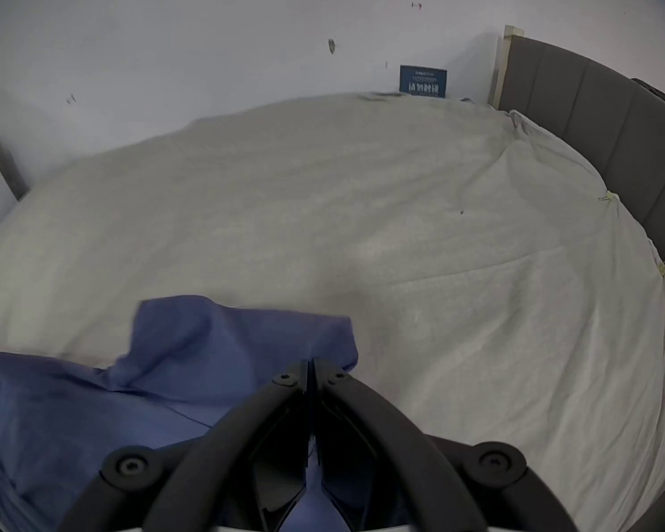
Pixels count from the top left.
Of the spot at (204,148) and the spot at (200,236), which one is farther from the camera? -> I'd go with the spot at (204,148).
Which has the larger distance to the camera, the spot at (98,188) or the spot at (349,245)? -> That would be the spot at (98,188).
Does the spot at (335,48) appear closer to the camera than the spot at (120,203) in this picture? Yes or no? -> No
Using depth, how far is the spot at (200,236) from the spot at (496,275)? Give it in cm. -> It's about 35.3 cm.
